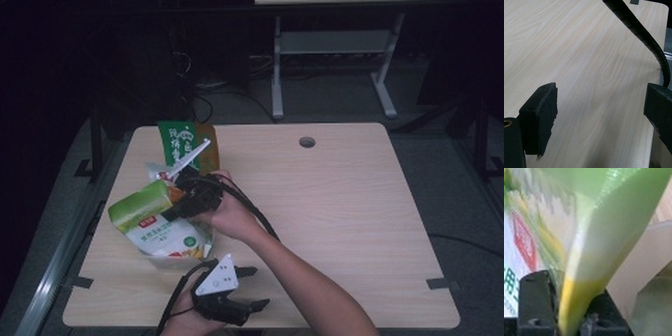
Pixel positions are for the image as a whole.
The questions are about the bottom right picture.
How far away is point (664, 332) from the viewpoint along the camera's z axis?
0.184 metres

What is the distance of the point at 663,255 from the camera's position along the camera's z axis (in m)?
0.208

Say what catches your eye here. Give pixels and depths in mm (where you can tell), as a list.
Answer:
- pouch [584, 186]
- container [663, 242]: 203 mm

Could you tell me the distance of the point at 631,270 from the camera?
8.41 inches

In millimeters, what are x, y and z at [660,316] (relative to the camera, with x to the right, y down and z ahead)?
(37, 34, 190)

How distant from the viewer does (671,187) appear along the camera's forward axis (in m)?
0.335

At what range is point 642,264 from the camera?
21.0cm

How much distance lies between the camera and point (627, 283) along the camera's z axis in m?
0.219

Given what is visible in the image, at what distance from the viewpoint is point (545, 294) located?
0.092 m

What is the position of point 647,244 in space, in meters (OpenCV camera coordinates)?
(0.032, -0.004, 0.202)

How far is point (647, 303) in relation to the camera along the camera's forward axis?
198 mm
